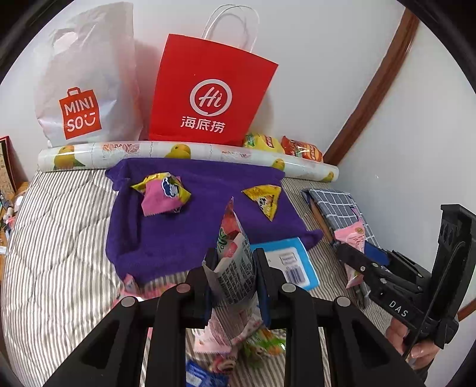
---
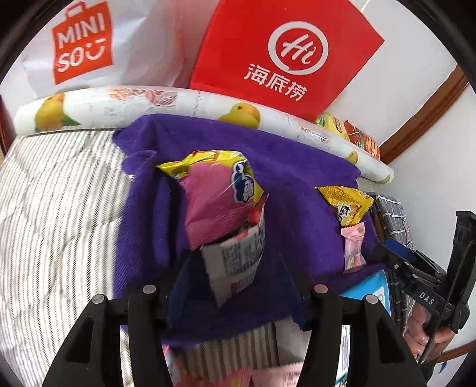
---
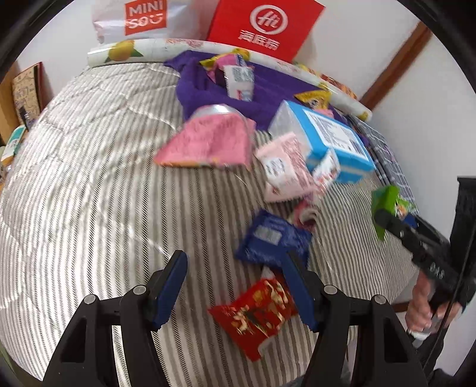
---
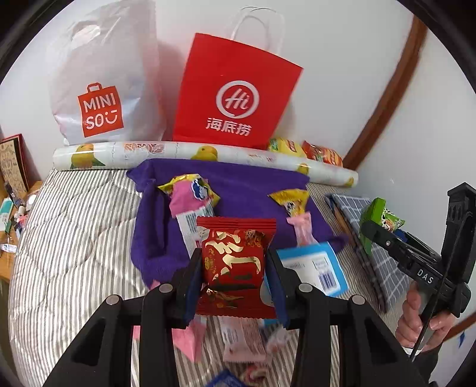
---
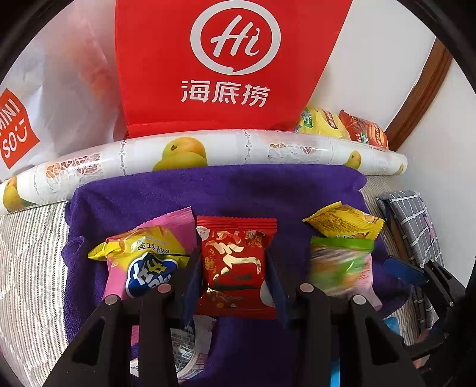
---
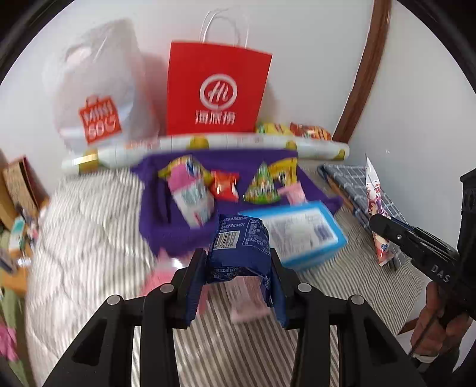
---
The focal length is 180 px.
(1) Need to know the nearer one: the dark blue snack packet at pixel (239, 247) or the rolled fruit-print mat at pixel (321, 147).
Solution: The dark blue snack packet is closest.
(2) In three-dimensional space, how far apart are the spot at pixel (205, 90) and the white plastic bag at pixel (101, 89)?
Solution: Looks like 22.0 centimetres.
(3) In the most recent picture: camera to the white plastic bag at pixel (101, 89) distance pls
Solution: Estimated at 22.2 centimetres.
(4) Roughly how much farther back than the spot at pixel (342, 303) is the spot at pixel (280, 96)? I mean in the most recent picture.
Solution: By about 44.1 centimetres.
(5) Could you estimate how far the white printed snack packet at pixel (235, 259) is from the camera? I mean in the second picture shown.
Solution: Depth: 11.2 centimetres.
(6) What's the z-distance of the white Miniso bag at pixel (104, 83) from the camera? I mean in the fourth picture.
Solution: Somewhere near 19.1 centimetres.
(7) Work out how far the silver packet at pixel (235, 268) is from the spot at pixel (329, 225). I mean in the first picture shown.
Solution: Roughly 39.6 centimetres.
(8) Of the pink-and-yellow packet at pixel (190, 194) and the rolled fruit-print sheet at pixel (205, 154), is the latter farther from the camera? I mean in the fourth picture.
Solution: yes
